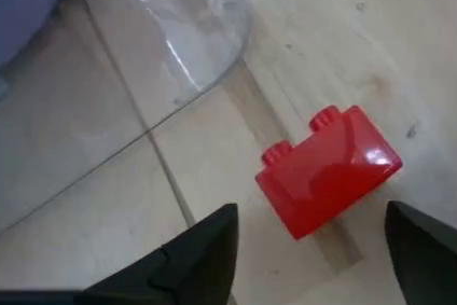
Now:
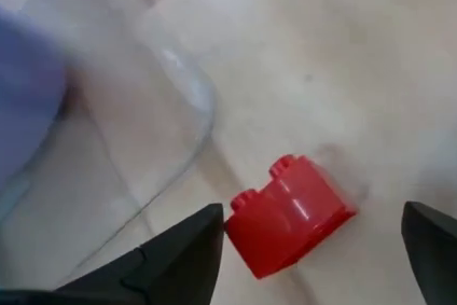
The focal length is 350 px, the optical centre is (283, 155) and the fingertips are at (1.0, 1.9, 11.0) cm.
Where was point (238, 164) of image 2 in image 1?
[273, 90]
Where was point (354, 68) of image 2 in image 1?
[411, 1]
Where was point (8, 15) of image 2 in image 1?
out of view
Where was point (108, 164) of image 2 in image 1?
[111, 77]
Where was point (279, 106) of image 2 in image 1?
[326, 32]
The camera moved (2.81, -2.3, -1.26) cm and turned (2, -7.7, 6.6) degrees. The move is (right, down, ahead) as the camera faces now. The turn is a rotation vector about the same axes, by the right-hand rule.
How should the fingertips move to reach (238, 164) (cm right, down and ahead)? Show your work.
In image 1: (273, 90)
Lens distortion: small
Without the rotation = (273, 90) rotated by (-2, 7.7, -6.6) degrees = (313, 101)
Disparity in x = 313 - 238 = 75 px
Pixels from centre = 313 - 283 = 30 px
Depth = (focal length * move right - pixels from centre * move ahead) / disparity = (350 * 2.81 - 30 * (-1.26)) / 75 = (983.5 - (-37.8)) / 75 = 1021.3 / 75 = 13.6 cm
Right of the camera = (x - centre x) * depth / focal length = (238 - 283) * 13.6 / 350 = -1.7 cm
Down from the camera = (y - centre y) * depth / focal length = (164 - 155) * 13.6 / 350 = 0.3 cm
Offset = (right, down, depth) - fingertips = (-1.7, 0.3, 13.6) - (1.0, 1.9, 11.0) = (-2.7, -1.6, 2.6) cm
Between the fingers? no
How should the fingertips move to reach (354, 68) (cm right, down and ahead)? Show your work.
In image 1: (411, 1)
Lens distortion: small
Without the rotation = (411, 1) rotated by (-2, 7.7, -6.6) degrees = (446, -10)
Disparity in x = 446 - 354 = 92 px
Pixels from centre = 446 - 283 = 163 px
Depth = (focal length * move right - pixels from centre * move ahead) / disparity = (350 * 2.81 - 163 * (-1.26)) / 92 = (983.5 - (-205.38)) / 92 = 1188.88 / 92 = 12.9 cm
Right of the camera = (x - centre x) * depth / focal length = (354 - 283) * 12.9 / 350 = 2.6 cm
Down from the camera = (y - centre y) * depth / focal length = (68 - 155) * 12.9 / 350 = -3.2 cm
Offset = (right, down, depth) - fingertips = (2.6, -3.2, 12.9) - (1.0, 1.9, 11.0) = (1.6, -5.1, 1.9) cm
Between the fingers? no
